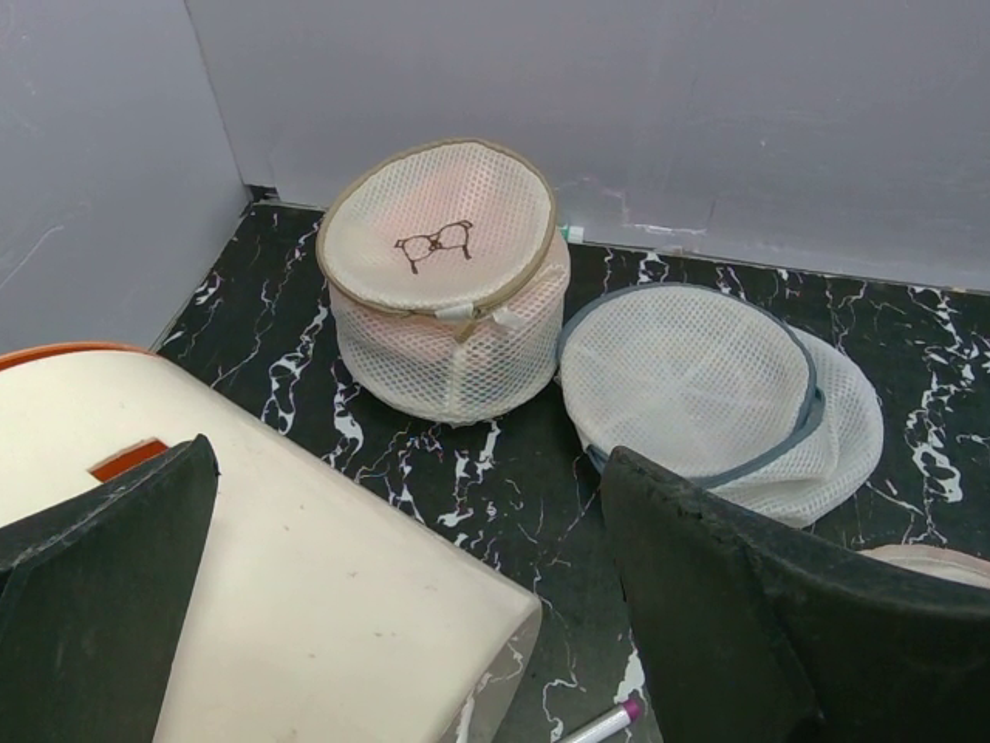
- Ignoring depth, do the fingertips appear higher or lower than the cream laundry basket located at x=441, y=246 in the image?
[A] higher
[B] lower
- B
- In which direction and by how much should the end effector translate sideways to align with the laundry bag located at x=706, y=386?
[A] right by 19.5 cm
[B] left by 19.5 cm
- A
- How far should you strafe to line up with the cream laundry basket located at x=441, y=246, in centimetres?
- Right by 1.9 cm
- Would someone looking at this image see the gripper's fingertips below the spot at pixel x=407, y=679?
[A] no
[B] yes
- A
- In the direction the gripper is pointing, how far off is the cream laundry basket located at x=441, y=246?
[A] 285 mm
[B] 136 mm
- A
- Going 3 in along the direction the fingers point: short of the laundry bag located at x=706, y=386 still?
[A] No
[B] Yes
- B
